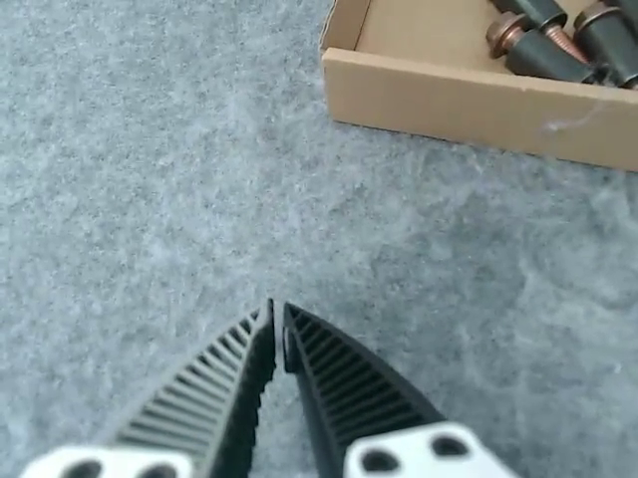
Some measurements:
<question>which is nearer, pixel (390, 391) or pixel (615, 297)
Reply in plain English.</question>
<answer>Pixel (390, 391), it seems.</answer>
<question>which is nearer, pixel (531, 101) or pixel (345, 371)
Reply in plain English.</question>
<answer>Pixel (345, 371), it seems.</answer>
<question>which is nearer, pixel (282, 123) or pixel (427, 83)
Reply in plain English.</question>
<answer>Pixel (427, 83), it seems.</answer>
